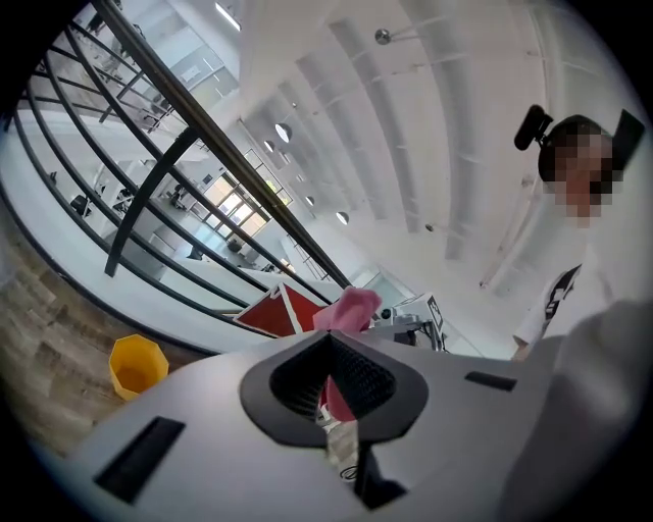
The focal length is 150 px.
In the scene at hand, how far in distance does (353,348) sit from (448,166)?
3236 millimetres

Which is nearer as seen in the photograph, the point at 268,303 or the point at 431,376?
the point at 431,376

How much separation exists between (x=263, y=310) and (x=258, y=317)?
66 mm

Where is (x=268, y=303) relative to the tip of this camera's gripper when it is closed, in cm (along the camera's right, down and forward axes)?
(-32.2, 19.6, 67.9)

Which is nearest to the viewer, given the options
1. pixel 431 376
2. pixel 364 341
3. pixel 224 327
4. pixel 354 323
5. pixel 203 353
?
pixel 431 376

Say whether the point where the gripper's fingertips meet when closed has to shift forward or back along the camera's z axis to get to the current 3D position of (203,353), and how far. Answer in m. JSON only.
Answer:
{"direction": "forward", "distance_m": 0.622}

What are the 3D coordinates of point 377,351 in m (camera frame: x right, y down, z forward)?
(0.026, 0.048, 0.070)

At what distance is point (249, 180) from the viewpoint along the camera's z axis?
541 millimetres

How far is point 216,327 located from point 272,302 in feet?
1.826

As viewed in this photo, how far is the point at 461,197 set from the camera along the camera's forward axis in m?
2.177

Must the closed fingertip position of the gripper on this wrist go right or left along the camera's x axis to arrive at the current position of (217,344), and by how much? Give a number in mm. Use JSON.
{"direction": "left", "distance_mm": 725}

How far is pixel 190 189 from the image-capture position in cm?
46.4

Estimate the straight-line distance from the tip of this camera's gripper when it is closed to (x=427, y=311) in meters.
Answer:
0.165

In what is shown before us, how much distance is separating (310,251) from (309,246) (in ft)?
0.125

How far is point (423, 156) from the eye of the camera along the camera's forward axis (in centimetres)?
228.2

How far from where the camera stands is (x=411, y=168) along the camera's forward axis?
2.754m

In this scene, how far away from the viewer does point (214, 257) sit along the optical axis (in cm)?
65.3

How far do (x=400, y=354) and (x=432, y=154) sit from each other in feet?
10.823

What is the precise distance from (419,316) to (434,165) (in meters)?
3.246

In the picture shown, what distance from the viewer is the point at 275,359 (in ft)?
0.205

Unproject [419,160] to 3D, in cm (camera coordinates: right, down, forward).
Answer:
(179.1, -187.5, 242.9)

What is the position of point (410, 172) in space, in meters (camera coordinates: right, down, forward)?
(1.811, -1.838, 2.863)

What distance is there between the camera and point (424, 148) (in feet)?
6.987

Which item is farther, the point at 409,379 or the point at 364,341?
the point at 364,341

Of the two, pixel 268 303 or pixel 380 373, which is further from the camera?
pixel 268 303

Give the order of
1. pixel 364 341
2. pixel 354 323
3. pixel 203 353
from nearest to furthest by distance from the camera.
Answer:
pixel 364 341, pixel 354 323, pixel 203 353

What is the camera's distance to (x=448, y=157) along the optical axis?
187.1 centimetres
